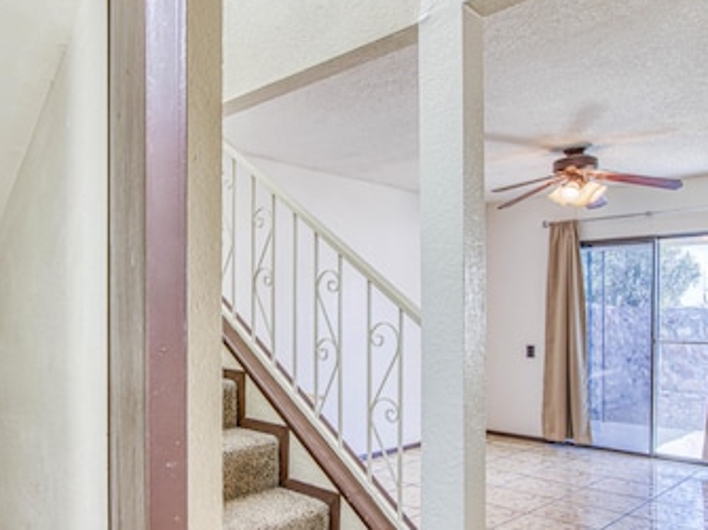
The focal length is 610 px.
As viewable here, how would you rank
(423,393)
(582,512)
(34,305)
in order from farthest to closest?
(582,512) > (423,393) > (34,305)

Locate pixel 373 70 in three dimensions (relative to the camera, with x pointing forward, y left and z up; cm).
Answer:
(299, -7, 90)

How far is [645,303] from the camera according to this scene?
5.53 metres

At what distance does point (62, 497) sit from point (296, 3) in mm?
1802

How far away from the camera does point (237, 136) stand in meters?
4.06

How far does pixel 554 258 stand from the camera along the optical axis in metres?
5.85

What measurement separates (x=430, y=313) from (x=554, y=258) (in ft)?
14.2

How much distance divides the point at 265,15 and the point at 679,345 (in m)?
4.50

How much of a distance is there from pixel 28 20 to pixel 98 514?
1.11 m

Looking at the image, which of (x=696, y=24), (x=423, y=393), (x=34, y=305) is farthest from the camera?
(x=696, y=24)

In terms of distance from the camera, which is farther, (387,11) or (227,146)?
(227,146)

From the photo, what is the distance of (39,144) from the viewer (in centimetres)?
151

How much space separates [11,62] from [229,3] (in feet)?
3.98

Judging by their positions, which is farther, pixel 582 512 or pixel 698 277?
pixel 698 277

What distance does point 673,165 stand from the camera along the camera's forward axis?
492 cm

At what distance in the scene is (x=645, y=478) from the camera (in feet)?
15.6

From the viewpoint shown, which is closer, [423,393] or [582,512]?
[423,393]

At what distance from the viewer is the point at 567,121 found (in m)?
3.76

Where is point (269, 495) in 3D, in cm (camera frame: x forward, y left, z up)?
(219, 32, -87)

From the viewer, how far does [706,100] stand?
3.43m

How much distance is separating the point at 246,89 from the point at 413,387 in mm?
3588

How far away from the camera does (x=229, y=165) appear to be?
11.1ft

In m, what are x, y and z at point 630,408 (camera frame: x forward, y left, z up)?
(5.56, -2.37, -1.28)
